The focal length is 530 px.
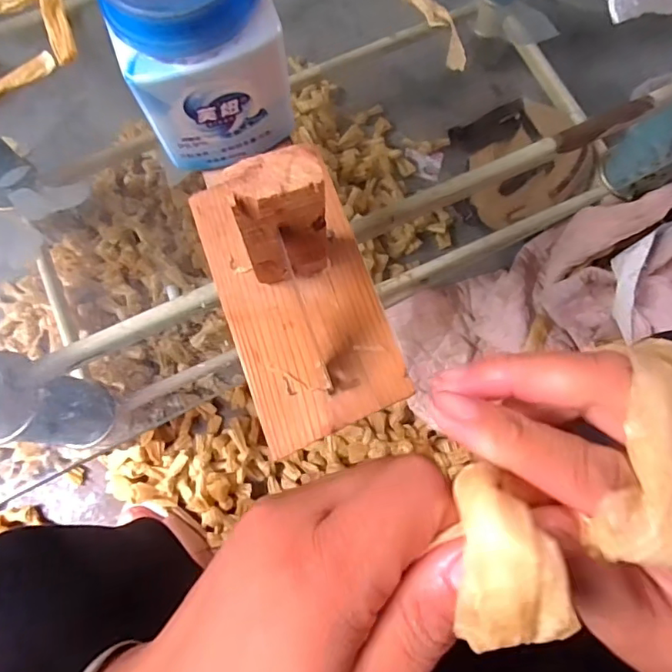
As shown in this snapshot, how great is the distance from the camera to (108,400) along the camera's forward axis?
326 mm

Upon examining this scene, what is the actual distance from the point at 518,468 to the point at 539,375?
1.26 inches

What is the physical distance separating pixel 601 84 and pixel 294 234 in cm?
67.5

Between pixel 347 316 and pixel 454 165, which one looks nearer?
pixel 347 316

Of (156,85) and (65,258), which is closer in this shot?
(156,85)

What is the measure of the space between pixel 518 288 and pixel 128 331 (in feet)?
1.793

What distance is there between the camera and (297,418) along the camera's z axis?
29.4 centimetres

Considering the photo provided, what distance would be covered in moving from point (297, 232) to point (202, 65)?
9.7cm

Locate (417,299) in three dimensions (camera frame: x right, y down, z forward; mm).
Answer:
(109, -50, 713)

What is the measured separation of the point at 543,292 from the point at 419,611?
2.235ft

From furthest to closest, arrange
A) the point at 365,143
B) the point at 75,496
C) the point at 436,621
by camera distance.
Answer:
the point at 365,143
the point at 75,496
the point at 436,621

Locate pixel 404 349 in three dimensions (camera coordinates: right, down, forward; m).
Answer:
(0.091, 0.017, 0.715)

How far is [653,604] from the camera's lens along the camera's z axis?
16.0 cm

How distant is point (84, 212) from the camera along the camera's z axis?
0.797 meters

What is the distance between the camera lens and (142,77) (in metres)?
0.255

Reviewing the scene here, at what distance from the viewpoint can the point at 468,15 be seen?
2.565 feet

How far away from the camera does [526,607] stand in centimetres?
13.1

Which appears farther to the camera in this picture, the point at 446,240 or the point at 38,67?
the point at 446,240

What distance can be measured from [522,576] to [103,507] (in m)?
0.735

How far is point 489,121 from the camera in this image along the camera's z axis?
801mm

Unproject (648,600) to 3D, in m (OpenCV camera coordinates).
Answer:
(0.089, 0.075, 0.160)

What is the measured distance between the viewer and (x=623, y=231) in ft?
2.289

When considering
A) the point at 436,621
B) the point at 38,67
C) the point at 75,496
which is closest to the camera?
the point at 436,621
